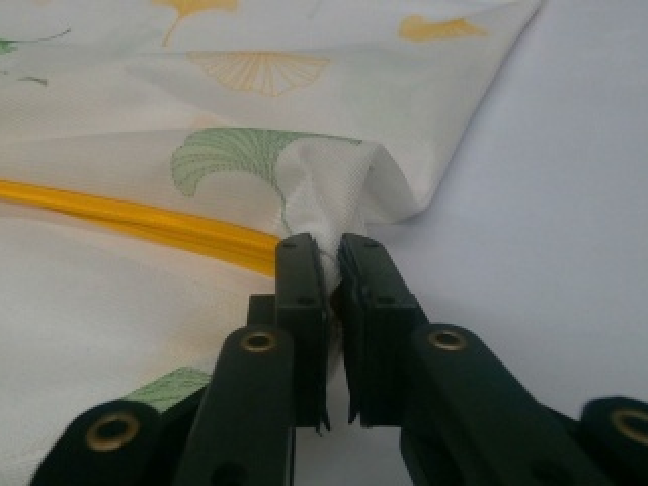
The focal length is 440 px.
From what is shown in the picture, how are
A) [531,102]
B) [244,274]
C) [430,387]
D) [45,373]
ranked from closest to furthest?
[430,387] → [45,373] → [244,274] → [531,102]

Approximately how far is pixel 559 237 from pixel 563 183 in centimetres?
2.8

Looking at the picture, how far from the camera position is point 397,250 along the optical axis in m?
0.17

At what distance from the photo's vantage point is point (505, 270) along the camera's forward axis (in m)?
0.17

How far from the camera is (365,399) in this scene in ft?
0.27

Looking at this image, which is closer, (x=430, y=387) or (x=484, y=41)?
(x=430, y=387)

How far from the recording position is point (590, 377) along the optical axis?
144 mm

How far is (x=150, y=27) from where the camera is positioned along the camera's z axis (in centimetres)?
26.6

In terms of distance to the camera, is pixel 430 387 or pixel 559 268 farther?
pixel 559 268

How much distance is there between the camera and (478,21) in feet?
0.82

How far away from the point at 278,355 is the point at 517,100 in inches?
7.84

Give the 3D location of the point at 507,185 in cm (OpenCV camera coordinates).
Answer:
(7.5, -2.4, 18.7)

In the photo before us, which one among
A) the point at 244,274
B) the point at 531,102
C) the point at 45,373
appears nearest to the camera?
the point at 45,373

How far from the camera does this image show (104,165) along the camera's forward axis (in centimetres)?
16.5

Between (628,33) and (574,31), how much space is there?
0.081ft

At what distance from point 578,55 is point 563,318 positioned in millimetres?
151

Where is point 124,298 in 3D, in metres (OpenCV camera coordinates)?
(-0.072, 0.020, 0.154)

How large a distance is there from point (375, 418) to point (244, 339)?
3.0cm

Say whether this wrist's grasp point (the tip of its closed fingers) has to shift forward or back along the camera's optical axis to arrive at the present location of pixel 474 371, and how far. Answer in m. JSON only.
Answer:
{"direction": "back", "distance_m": 0.048}

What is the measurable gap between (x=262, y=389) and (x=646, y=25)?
287 mm

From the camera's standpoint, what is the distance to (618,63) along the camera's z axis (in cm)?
22.6

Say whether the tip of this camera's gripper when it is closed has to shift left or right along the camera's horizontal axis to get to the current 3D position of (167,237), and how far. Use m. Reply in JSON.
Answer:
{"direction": "left", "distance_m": 0.059}

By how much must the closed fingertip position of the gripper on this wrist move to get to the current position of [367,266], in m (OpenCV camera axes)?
(0.009, -0.002, -0.021)

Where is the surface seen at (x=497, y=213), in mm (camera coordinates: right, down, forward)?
(67, -12, 179)

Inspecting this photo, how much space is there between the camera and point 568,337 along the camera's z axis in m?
0.15

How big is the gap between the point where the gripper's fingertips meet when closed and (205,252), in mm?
66

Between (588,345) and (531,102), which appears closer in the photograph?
(588,345)
